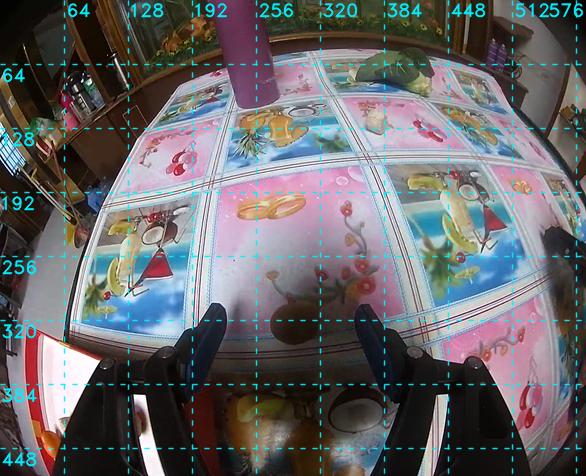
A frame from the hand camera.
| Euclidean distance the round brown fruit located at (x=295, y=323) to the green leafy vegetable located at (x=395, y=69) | 369 mm. |
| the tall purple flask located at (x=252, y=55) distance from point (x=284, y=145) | 139 mm. |
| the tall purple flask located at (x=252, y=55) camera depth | 197 mm. |
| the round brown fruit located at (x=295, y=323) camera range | 127 mm. |
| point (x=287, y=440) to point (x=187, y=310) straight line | 106 mm. |
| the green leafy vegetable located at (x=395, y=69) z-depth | 236 mm. |
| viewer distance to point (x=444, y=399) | 88 mm. |
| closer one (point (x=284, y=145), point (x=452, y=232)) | Point (x=452, y=232). |
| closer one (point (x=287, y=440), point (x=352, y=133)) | Point (x=287, y=440). |
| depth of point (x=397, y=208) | 155 mm. |
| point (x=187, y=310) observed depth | 139 mm. |
